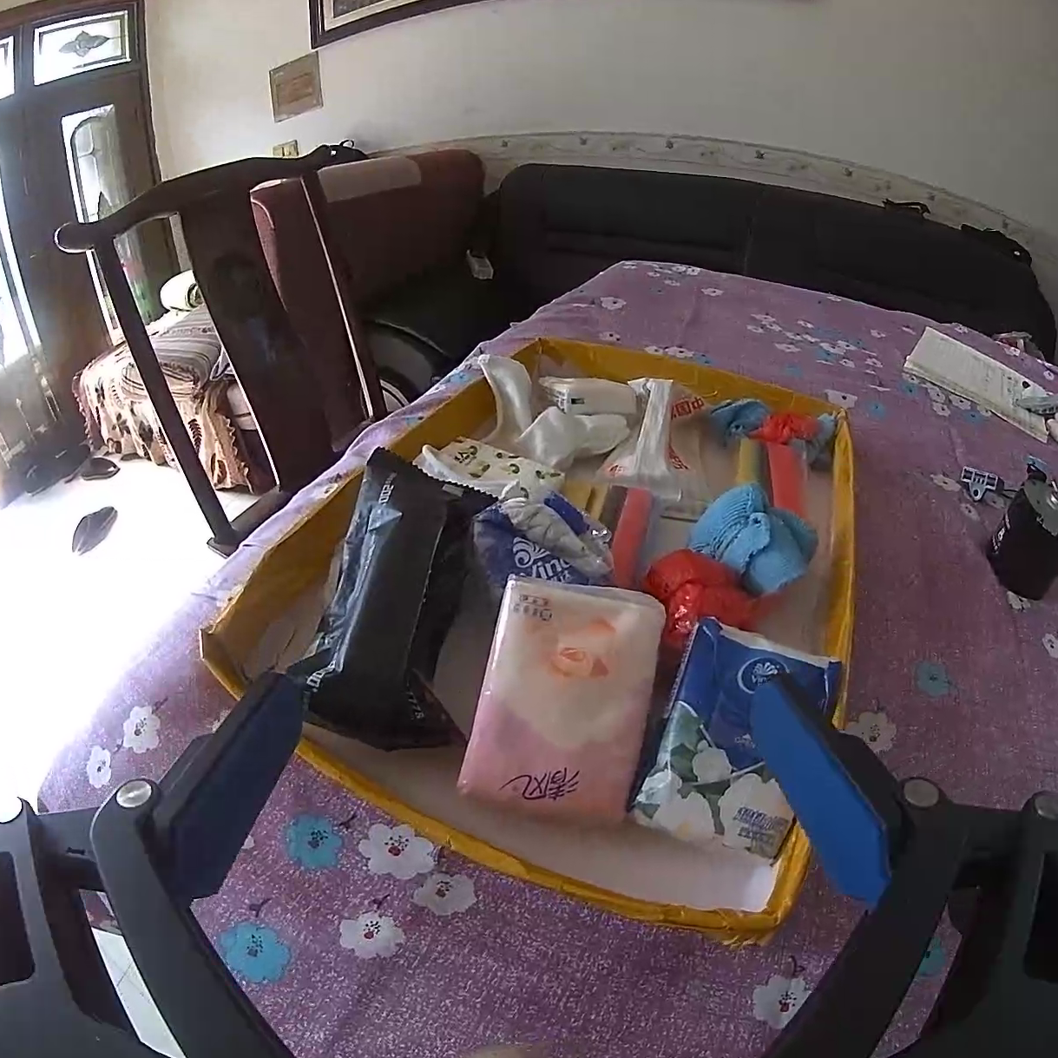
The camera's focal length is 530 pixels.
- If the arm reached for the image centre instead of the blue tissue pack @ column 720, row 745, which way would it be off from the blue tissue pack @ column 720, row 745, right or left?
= left
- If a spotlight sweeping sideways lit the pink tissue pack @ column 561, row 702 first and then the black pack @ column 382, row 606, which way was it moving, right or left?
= left
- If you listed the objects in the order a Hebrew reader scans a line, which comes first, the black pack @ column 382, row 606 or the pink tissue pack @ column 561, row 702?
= the pink tissue pack
